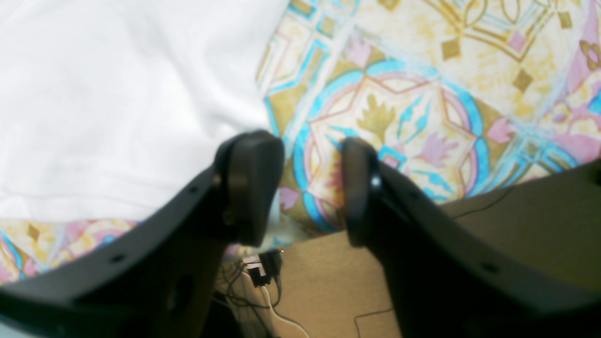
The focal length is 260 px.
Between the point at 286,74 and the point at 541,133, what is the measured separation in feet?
0.376

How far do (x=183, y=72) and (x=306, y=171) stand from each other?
0.069m

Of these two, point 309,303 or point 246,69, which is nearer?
point 246,69

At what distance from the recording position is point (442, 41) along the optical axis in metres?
0.107

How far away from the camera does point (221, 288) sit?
36.42 inches

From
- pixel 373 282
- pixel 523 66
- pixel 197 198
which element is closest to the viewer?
pixel 197 198

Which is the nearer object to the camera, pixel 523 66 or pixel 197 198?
pixel 197 198

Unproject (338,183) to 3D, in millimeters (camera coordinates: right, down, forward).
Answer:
(17, 7, 120)

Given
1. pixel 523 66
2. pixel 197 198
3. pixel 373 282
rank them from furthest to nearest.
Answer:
pixel 373 282, pixel 523 66, pixel 197 198

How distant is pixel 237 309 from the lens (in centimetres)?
94.2

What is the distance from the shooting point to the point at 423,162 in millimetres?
117

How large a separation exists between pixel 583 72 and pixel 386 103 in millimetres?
83

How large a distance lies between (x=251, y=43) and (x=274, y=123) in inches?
1.37

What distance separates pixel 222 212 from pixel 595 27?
16.5cm

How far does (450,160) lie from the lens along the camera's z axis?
0.380ft

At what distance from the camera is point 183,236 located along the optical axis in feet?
0.224

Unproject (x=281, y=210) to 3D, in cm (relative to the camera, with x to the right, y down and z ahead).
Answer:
(-0.9, 2.0, 12.4)

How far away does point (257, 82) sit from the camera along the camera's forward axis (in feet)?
0.367

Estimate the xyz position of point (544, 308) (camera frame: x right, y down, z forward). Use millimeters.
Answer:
(40, 23, 42)

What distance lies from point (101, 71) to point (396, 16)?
129mm

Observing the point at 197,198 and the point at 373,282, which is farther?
the point at 373,282

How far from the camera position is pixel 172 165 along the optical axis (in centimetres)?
12.1

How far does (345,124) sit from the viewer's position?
4.52 inches
